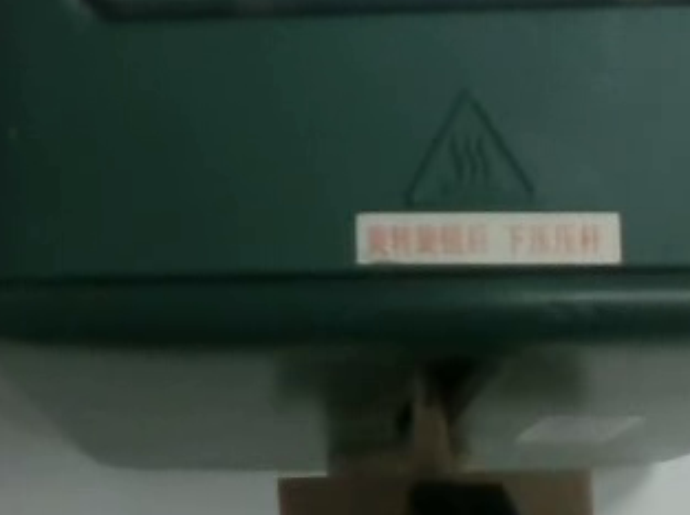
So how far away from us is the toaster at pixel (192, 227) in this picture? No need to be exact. about 16 cm
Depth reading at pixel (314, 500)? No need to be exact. about 20 cm
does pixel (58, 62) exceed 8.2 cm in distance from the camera yes
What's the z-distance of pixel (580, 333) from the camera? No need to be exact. about 16 cm
